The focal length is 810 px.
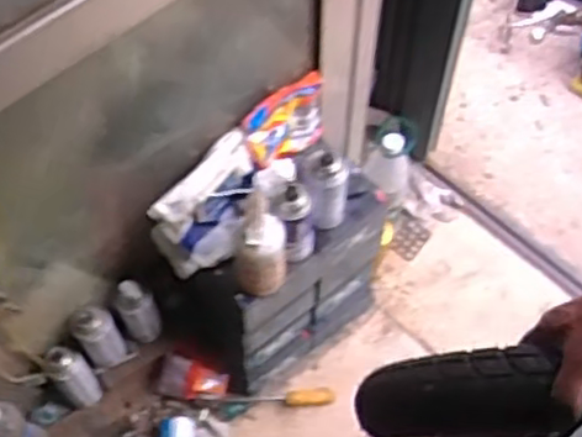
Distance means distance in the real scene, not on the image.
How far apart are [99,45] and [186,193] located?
0.294 meters

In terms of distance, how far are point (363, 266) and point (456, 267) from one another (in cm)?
32.8

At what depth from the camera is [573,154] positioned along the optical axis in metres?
2.002

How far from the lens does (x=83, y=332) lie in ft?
4.197

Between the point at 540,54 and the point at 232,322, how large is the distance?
1213 millimetres

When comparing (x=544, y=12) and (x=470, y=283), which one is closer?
(x=470, y=283)

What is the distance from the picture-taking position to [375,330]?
64.72 inches

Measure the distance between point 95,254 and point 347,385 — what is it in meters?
0.590

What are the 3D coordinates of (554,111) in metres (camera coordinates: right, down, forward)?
(0.663, -0.267, 2.074)

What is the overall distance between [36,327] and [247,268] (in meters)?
0.359

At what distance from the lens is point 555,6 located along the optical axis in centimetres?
220.2

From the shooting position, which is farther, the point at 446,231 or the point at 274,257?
the point at 446,231

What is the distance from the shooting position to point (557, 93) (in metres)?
2.116

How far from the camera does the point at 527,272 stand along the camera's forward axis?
1725 millimetres

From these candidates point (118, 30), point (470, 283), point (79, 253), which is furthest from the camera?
point (470, 283)

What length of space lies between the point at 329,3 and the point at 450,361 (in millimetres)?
645

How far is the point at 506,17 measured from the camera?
86.32 inches

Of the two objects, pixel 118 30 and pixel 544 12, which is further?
pixel 544 12

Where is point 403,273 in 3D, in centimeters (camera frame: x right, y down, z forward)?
(23.8, 11.7, 171.4)

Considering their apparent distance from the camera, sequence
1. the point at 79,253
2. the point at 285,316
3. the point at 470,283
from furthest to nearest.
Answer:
the point at 470,283, the point at 285,316, the point at 79,253

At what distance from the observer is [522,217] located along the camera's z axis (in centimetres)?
183.3

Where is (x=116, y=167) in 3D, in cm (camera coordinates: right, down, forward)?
(-25.4, -7.4, 117.7)

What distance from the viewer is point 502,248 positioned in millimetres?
1761
